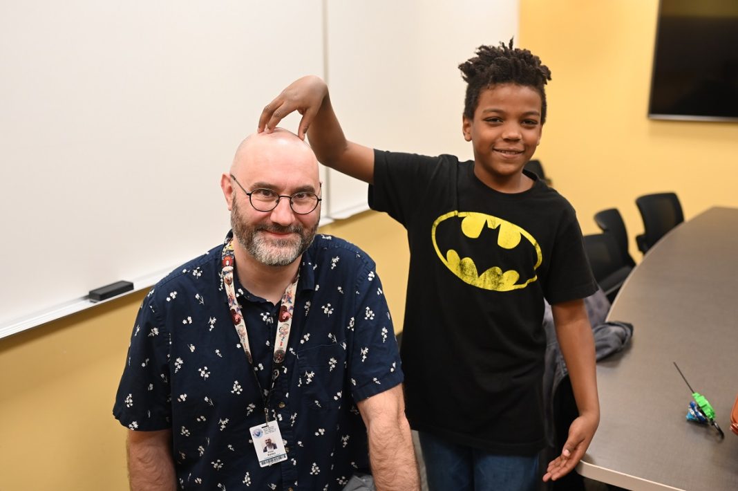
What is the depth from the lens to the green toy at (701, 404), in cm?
164.0
